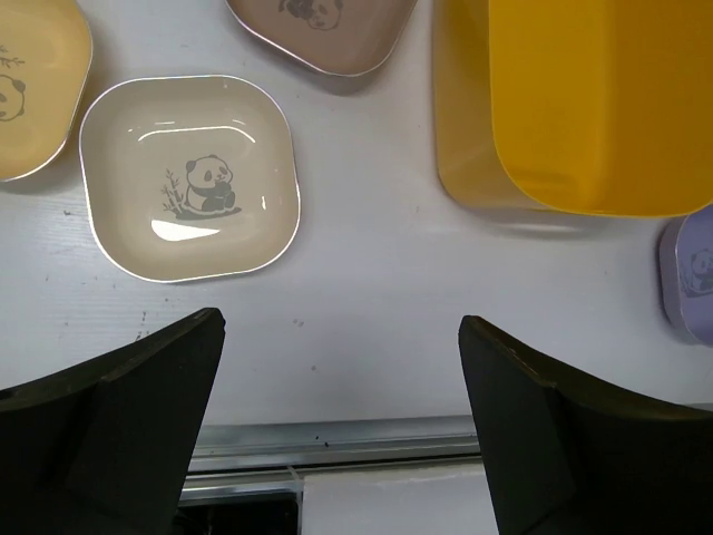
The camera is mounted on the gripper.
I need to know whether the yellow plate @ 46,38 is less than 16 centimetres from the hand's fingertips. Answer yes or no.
no
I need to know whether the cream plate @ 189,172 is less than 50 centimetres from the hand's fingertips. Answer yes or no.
yes
